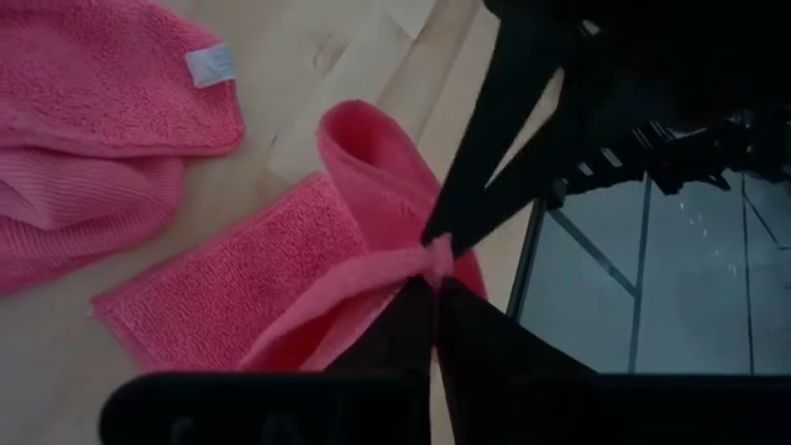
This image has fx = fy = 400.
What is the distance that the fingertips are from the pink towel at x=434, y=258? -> 1.3 centimeters.
